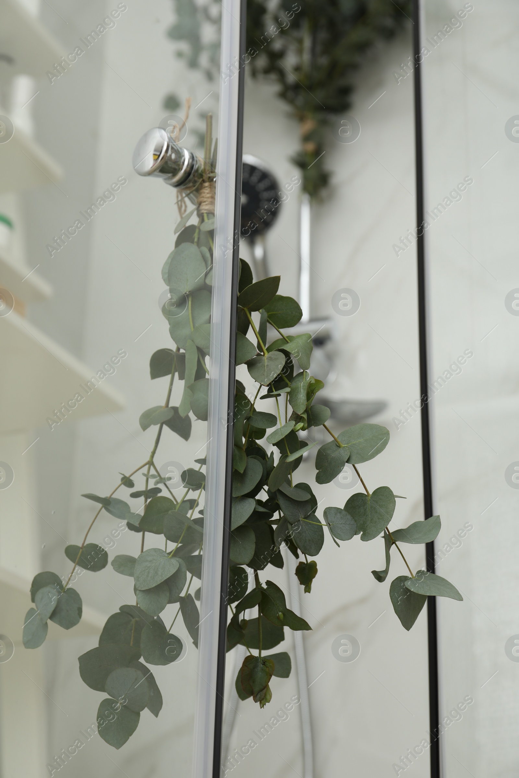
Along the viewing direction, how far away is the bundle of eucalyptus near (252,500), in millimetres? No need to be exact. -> 718mm.
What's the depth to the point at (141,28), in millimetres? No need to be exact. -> 811mm.
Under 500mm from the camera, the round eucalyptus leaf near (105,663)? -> No.
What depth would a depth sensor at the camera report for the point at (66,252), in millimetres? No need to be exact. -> 766mm.
